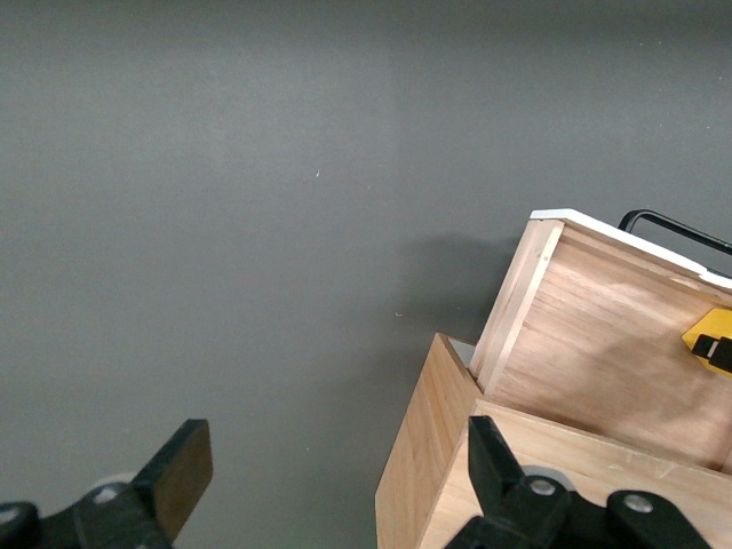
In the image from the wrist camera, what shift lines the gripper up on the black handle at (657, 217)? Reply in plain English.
Slide 27.7 cm to the right and 9.8 cm up.
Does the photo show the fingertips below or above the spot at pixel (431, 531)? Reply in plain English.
In the photo, the fingertips are above the spot at pixel (431, 531).
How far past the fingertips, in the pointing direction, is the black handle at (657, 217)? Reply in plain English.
25.4 cm along the approach axis.
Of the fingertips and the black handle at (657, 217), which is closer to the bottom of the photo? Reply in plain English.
The fingertips are closer to the bottom edge than the black handle at (657, 217).
